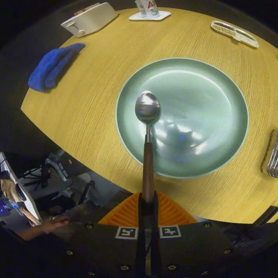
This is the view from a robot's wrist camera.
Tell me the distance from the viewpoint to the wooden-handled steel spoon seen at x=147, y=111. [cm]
19.8 cm
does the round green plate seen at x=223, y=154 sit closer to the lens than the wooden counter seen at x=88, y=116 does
yes
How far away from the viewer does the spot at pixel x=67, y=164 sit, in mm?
746 mm
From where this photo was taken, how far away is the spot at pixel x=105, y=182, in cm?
108.7 cm
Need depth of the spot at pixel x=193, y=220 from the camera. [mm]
72 mm
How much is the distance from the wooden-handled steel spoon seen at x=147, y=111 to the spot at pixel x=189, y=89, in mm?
86 mm
